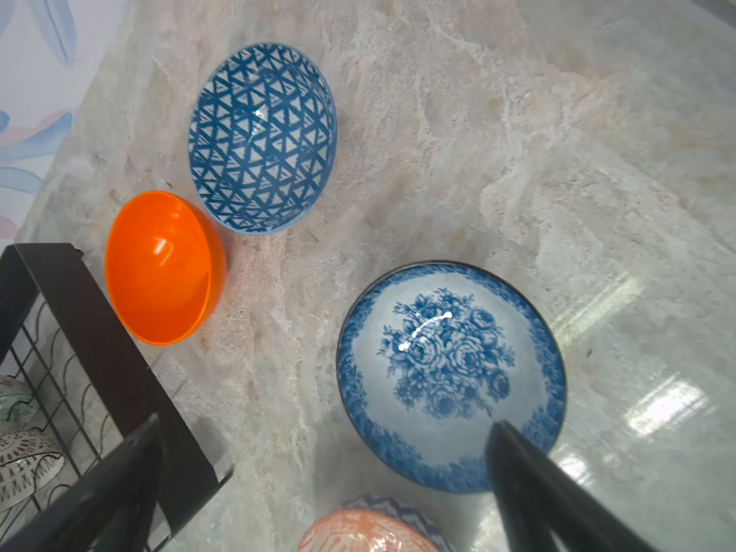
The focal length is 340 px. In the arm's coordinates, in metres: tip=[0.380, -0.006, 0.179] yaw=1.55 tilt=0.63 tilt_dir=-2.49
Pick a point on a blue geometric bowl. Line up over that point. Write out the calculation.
Blue geometric bowl: pixel (265, 126)
Where the gripper would land: (412, 328)
Offset right in the picture ~ -0.114 m
Offset up in the picture ~ 0.143 m
Picture right, in the arm's axes = (cos(yaw), sin(yaw)) = (cos(1.55), sin(1.55)) = (0.021, 1.000)
Picture up, in the arm's axes = (-sin(yaw), cos(yaw)) = (-1.000, 0.021)
Move = offset right * picture right + offset up * picture up = -0.114 * (0.021, 1.000) + 0.143 * (-1.000, 0.021) = (-0.145, -0.111) m
Goal = tip + move = (0.380, -0.006) + (-0.145, -0.111) = (0.235, -0.117) m
Length of the move = sqrt((-0.145)**2 + (-0.111)**2) = 0.183 m
Lined up already (within 0.02 m)? 0.183 >= 0.02, so no
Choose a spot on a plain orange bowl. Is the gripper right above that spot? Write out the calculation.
Plain orange bowl: pixel (166, 253)
Where the gripper would land: (412, 328)
Offset right in the picture ~ -0.205 m
Offset up in the picture ~ 0.048 m
Picture right, in the arm's axes = (cos(yaw), sin(yaw)) = (cos(1.55), sin(1.55)) = (0.021, 1.000)
Picture up, in the arm's axes = (-sin(yaw), cos(yaw)) = (-1.000, 0.021)
Move = offset right * picture right + offset up * picture up = -0.205 * (0.021, 1.000) + 0.048 * (-1.000, 0.021) = (-0.052, -0.204) m
Goal = tip + move = (0.380, -0.006) + (-0.052, -0.204) = (0.328, -0.210) m
Length of the move = sqrt((-0.052)**2 + (-0.204)**2) = 0.211 m
Lined up (within 0.02 m)? 0.211 >= 0.02, so no
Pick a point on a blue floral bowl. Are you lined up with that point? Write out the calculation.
Blue floral bowl: pixel (448, 351)
Where the gripper would land: (412, 328)
Offset right in the picture ~ 0.022 m
Offset up in the picture ~ -0.014 m
Picture right, in the arm's axes = (cos(yaw), sin(yaw)) = (cos(1.55), sin(1.55)) = (0.021, 1.000)
Picture up, in the arm's axes = (-sin(yaw), cos(yaw)) = (-1.000, 0.021)
Move = offset right * picture right + offset up * picture up = 0.022 * (0.021, 1.000) + (-0.014) * (-1.000, 0.021) = (0.014, 0.022) m
Goal = tip + move = (0.380, -0.006) + (0.014, 0.022) = (0.394, 0.016) m
Length of the move = sqrt(0.014**2 + 0.022**2) = 0.026 m
Lined up (within 0.02 m)? 0.026 >= 0.02, so no
